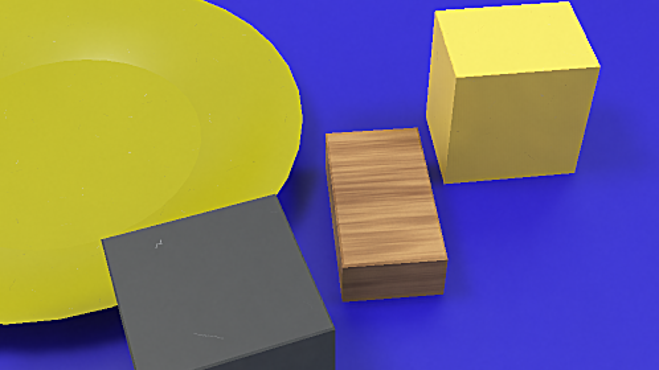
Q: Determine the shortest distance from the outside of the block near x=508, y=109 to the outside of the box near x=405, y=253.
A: About 1 cm
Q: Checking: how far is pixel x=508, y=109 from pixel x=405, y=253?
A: About 7 cm
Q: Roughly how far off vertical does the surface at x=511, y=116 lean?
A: About 0 degrees
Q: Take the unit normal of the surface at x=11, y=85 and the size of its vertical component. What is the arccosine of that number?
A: About 0 degrees
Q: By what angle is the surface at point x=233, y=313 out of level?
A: About 0 degrees
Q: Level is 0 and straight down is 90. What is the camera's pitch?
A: About 46 degrees
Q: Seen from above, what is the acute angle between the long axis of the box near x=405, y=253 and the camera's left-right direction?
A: About 85 degrees
